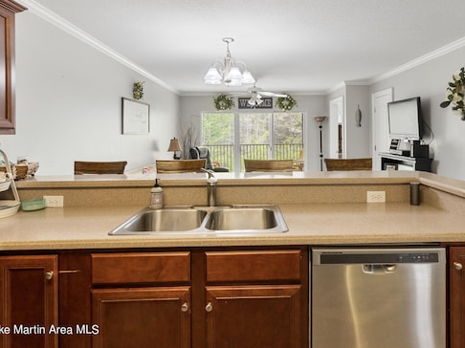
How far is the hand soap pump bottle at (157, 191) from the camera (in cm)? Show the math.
Endpoints: (156, 178), (156, 209)
Real size ≈ 18.8 cm
Size in pixels = 209 - 178 = 31 px
Focal length ≈ 330 px
Depth = focal length × real size / size in pixels = 330 × 18.8 / 31 = 200.1 cm
